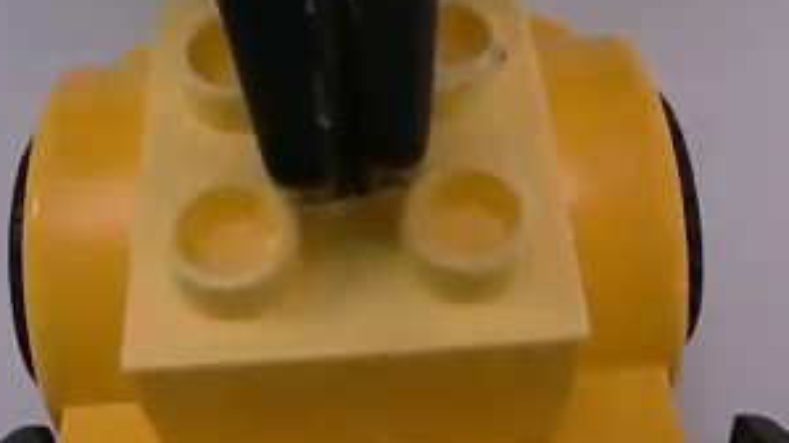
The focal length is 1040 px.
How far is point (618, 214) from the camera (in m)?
0.085
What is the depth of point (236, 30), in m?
0.064
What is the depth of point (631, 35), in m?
0.137
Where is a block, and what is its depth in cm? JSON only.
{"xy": [407, 317], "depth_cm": 7.0}
